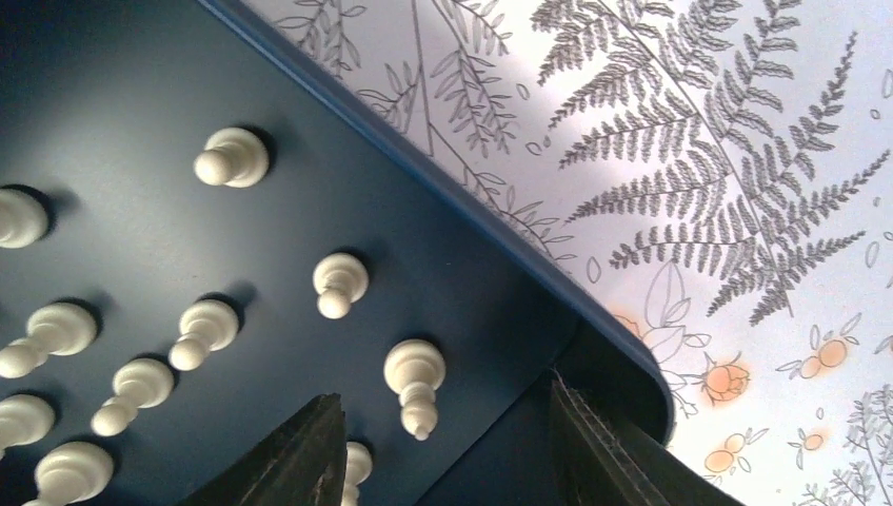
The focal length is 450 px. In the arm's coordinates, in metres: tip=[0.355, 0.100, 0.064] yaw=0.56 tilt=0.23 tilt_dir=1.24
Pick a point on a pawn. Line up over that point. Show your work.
Pawn: pixel (60, 322)
Going straight down, the gripper lands at: (429, 314)
Gap right in the image ≈ -0.104 m
Gap up in the image ≈ 0.009 m
Image right, in the arm's axes = (cos(yaw), sin(yaw)) = (cos(0.56), sin(0.56)) = (0.847, 0.531)
Image up, in the arm's axes = (-sin(yaw), cos(yaw)) = (-0.531, 0.847)
Move = gap right × image right + gap up × image up = -0.104 × (0.847, 0.531) + 0.009 × (-0.531, 0.847) = (-0.093, -0.048) m
Goal = tip + move = (0.355, 0.100) + (-0.093, -0.048) = (0.262, 0.052) m
Length of the move = √((-0.093)² + (-0.048)²) = 0.105 m
Already lined up (within 0.02 m)? 0.105 ≥ 0.02, so no
